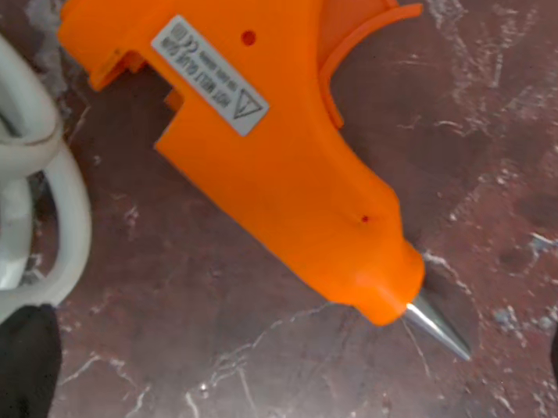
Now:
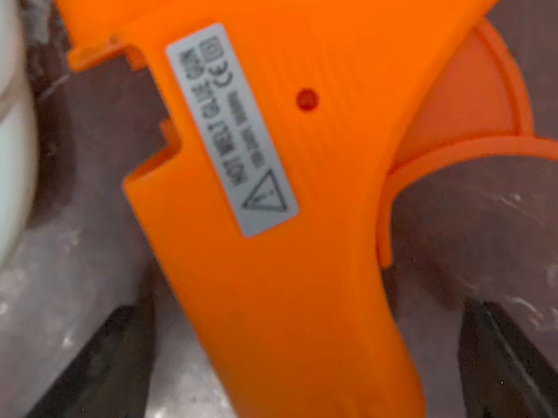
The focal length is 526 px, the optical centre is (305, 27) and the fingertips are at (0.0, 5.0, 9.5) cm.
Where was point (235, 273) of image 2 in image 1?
[244, 161]
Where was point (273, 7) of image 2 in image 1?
out of view
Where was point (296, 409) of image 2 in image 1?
[313, 230]
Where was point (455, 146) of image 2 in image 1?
[353, 33]
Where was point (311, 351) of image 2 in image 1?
[309, 188]
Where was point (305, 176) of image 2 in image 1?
[265, 83]
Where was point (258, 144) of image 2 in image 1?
[229, 76]
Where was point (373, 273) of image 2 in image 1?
[331, 128]
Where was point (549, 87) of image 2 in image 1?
out of view
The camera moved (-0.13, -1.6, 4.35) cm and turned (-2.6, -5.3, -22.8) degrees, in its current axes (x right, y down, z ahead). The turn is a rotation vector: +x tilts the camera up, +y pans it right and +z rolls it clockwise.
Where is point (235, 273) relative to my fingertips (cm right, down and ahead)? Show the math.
In image 1: (244, 161)
Lens distortion: small
With the camera's turn undone = (244, 161) rotated by (2.6, 5.3, 22.8) degrees = (251, 111)
Parallax in y = 111 - 273 = -162 px
Pixels from centre = 111 - 27 = 84 px
Depth = (focal length * move down - pixels from centre * move ahead) / parallax = (526 * (-1.6) - 84 * 4.35) / (-162) = (-841.6 - 365.4) / (-162) = -1207 / (-162) = 7.5 cm
Right of the camera ~ -1.0 cm
Down from the camera ~ 3.3 cm
Offset = (right, down, depth) - fingertips = (-1.0, 3.3, 7.5) - (0.0, 5.0, 9.5) = (-1.0, -1.7, -2.0) cm
Would closing now pinch that exact spot? no
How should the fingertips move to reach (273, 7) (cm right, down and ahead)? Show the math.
In image 1: out of view, so can't triangulate
Depth ~ 7.7 cm
Right of the camera = (x - centre x) * depth / focal length = (273 - 305) * 7.7 / 526 = -0.5 cm
Down from the camera = (y - centre y) * depth / focal length = (7 - 27) * 7.7 / 526 = -0.3 cm
Offset = (right, down, depth) - fingertips = (-0.5, -0.3, 7.7) - (0.0, 5.0, 9.5) = (-0.5, -5.3, -1.8) cm
Would closing now pinch that exact spot? no
